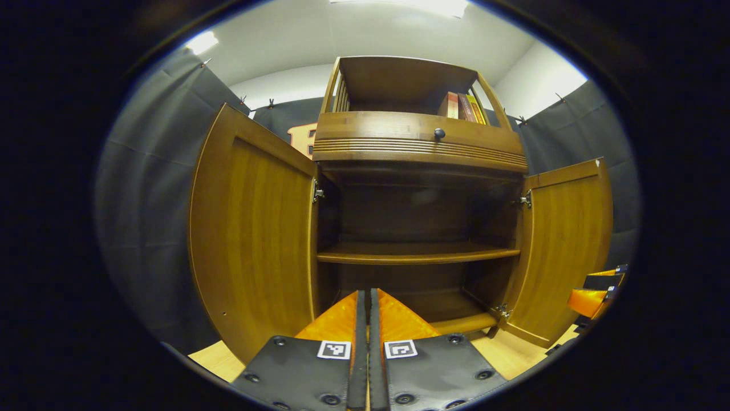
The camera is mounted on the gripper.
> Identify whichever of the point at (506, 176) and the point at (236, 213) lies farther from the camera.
the point at (506, 176)
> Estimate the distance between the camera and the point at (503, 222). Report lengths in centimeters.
45.8 cm
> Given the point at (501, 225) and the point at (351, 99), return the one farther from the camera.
the point at (351, 99)
